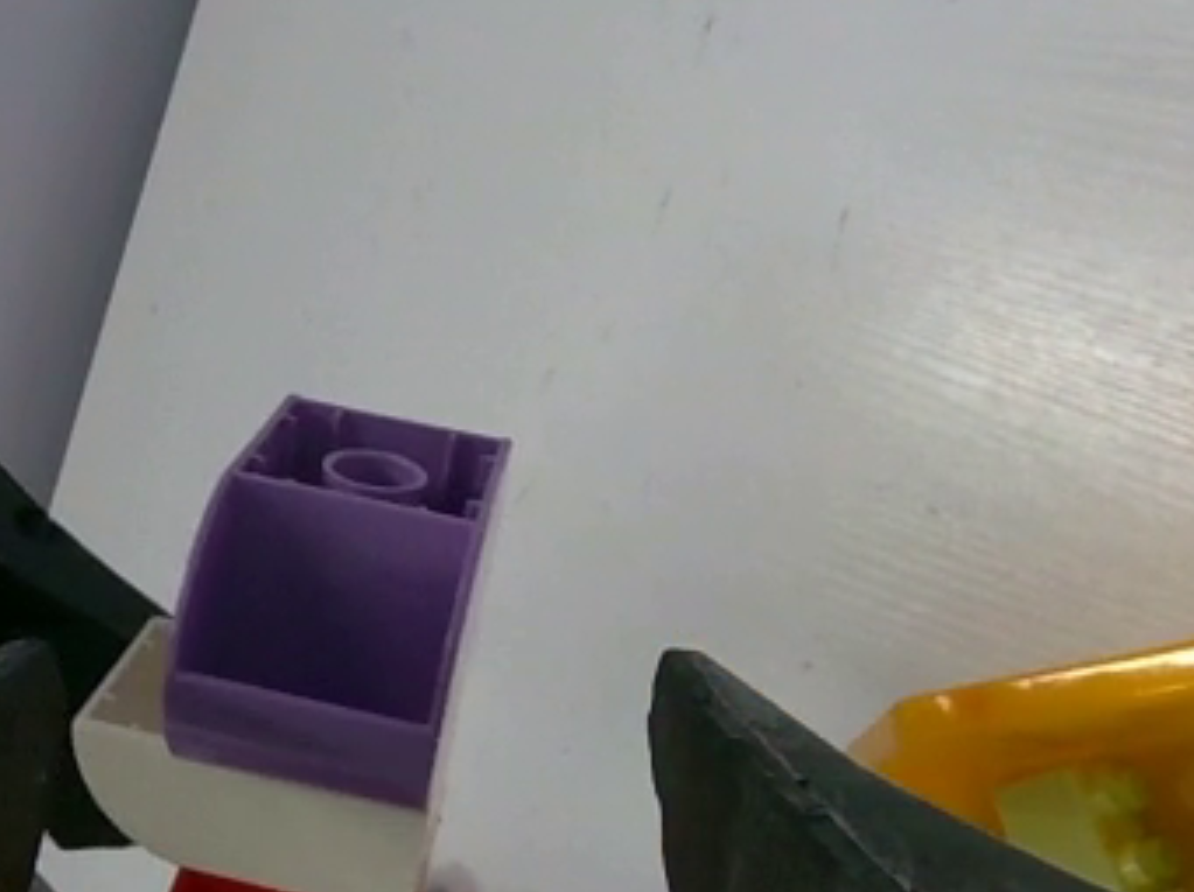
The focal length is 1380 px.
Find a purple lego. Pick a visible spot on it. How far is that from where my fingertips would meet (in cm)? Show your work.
Where the fingertips would meet: pixel (349, 678), depth ≈ 14.9 cm
Purple lego: pixel (337, 550), depth ≈ 15.9 cm
Ahead = object depth - fingertip depth = 15.9 - 14.9 = 1.0 cm
Right of the fingertips ≈ -0.2 cm
Down from the fingertips ≈ -1.3 cm
Straight-line distance = √(ahead² + right² + down²) = √(1.0² + (-0.2)² + (-1.3)²) = 1.7 cm
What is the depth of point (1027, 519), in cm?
34.6
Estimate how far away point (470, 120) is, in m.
0.508
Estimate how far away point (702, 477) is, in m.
0.417
